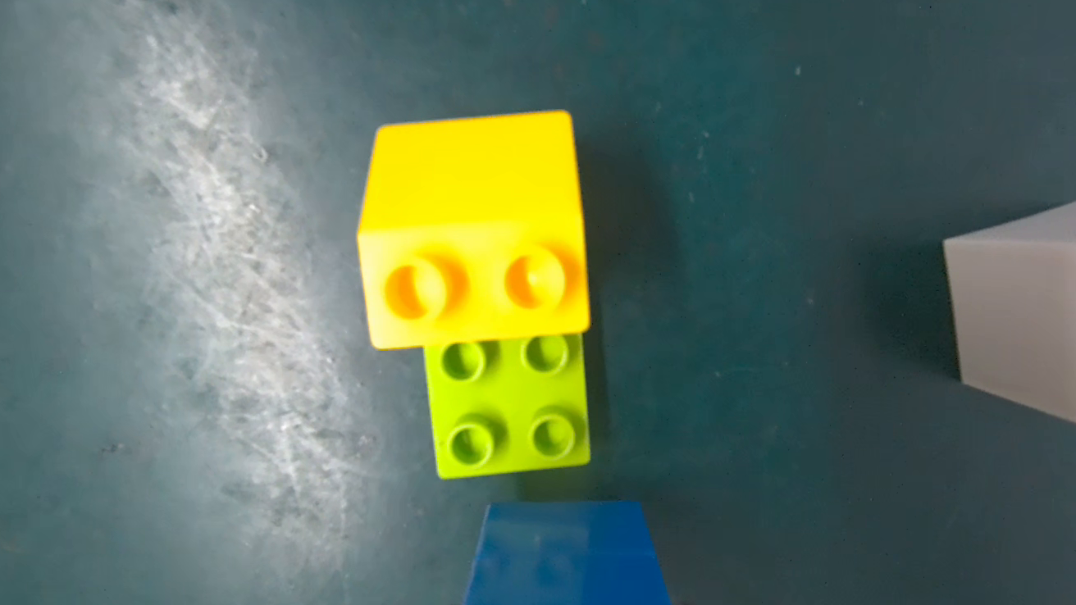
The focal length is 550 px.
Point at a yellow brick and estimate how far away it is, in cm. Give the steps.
Pixel: (470, 223)
Endpoints: (359, 239), (582, 221)
Span in pixels = √((582 − 359)² + (239 − 221)²) = 224 px
True span ≈ 3.1 cm
Distance = focal length × true span / span in pixels = 550 × 3.1 / 224 = 7.6 cm
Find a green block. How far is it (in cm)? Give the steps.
Pixel: (508, 390)
Endpoints: (431, 413), (586, 397)
Span in pixels = √((586 − 431)² + (413 − 397)²) = 156 px
True span ≈ 3.0 cm
Distance = focal length × true span / span in pixels = 550 × 3.0 / 156 = 10.6 cm
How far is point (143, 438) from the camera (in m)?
0.12
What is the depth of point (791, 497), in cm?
13.2
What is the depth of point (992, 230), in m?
0.12
